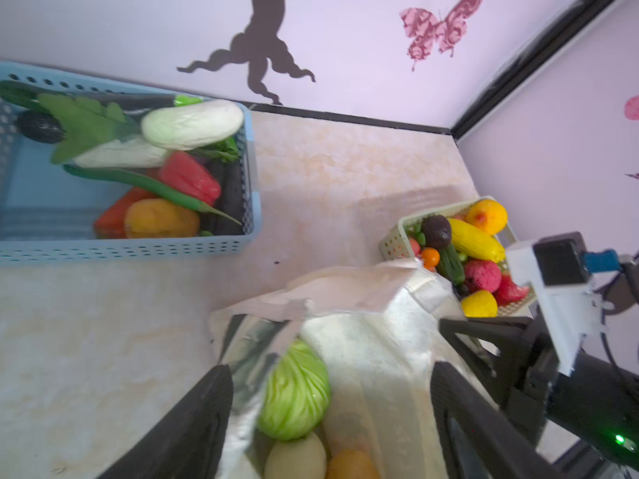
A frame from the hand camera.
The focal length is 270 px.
Best lateral move for the gripper to clear the pale napa cabbage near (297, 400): right.
With the camera unmoved, the horizontal direction the red bell pepper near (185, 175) must move in to be centred is right.
The horizontal direction the red bell pepper must move in the image to reach the blue basket near (22, 212) is left.
The answer for where the red bell pepper is vertically in the image relative to the pale napa cabbage is up.
The answer for where the pale napa cabbage is vertically in the image relative to the blue basket near (22, 212) is down.
